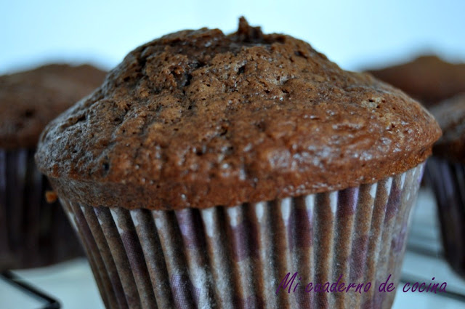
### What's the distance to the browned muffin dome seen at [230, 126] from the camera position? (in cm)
about 11.8 cm

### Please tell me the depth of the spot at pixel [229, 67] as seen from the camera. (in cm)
about 13.2 cm

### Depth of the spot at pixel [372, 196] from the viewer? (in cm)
about 12.6 cm

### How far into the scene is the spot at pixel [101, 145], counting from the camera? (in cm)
about 12.3 cm

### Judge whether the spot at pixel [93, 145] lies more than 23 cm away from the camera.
no

